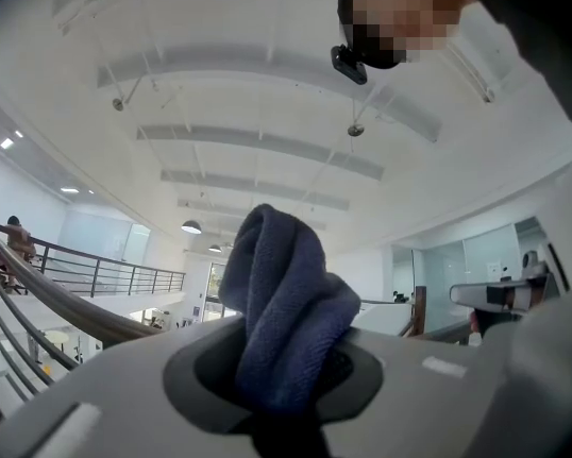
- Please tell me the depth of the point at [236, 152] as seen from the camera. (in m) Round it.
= 2.85
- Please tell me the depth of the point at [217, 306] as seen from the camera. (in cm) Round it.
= 605
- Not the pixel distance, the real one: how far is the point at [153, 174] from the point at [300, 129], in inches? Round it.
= 137
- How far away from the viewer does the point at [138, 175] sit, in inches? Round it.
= 102
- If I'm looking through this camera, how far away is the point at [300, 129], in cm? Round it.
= 234
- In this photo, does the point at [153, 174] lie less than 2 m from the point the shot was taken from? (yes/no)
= no
